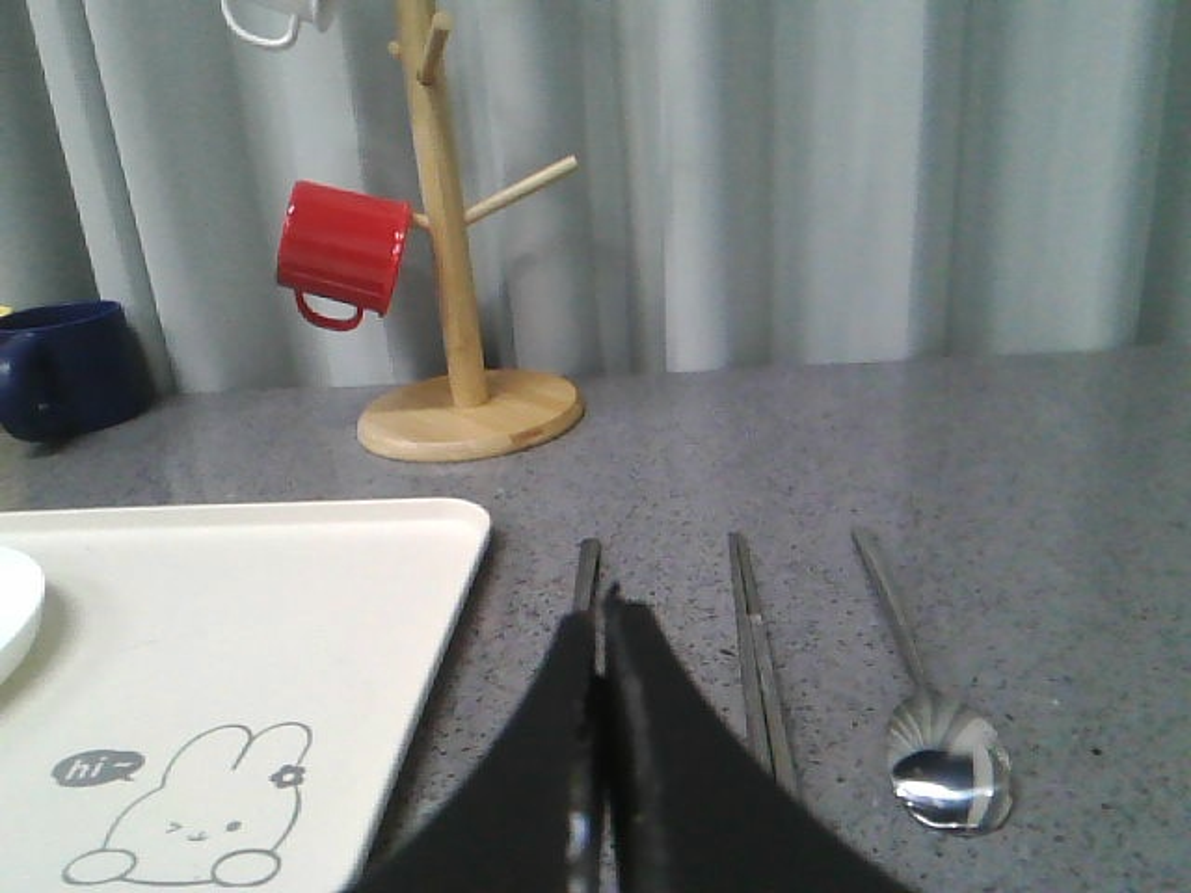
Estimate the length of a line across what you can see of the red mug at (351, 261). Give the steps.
True span ~ 6.8 cm
Edges: (280, 246), (398, 272)
Span in the image = sqrt((398 - 280)**2 + (272 - 246)**2) = 121 px
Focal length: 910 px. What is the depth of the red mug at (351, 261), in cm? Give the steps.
Depth = focal length * true span / span in the image = 910 * 6.8 / 121 = 51.1 cm
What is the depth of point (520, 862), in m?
0.064
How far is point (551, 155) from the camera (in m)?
0.638
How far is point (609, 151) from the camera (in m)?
0.647
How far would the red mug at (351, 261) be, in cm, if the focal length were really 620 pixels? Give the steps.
Depth = focal length * true span / span in the image = 620 * 6.8 / 121 = 34.8 cm
